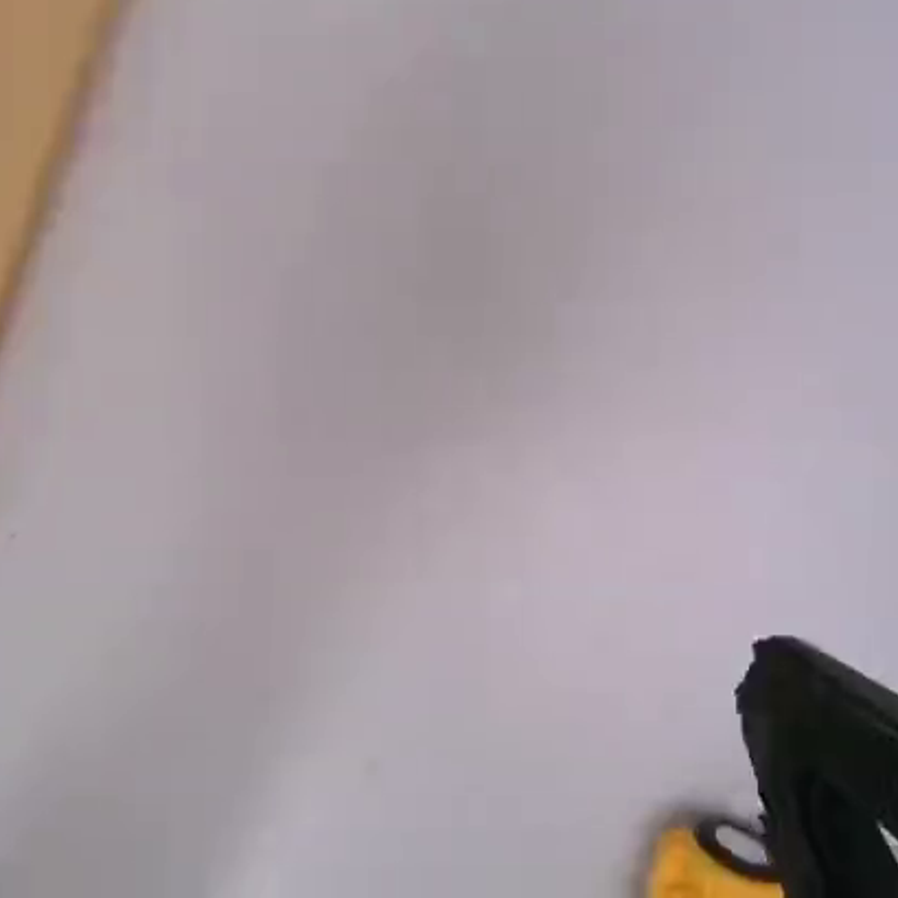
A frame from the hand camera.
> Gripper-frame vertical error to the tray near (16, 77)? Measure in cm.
3.4 centimetres up
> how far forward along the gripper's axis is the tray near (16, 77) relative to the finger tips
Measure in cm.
26.5 centimetres
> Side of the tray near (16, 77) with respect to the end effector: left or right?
left
